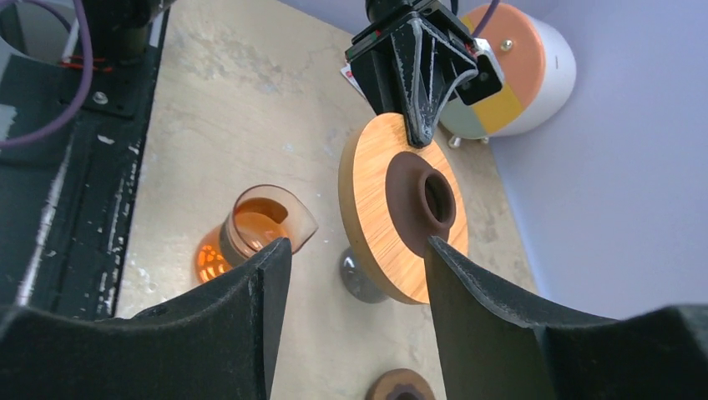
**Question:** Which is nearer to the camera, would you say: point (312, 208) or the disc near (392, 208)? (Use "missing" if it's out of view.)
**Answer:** the disc near (392, 208)

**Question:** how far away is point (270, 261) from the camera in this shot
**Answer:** about 4.4 inches

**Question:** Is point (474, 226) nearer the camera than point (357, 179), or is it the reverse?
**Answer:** point (357, 179)

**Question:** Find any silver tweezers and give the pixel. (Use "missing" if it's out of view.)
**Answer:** missing

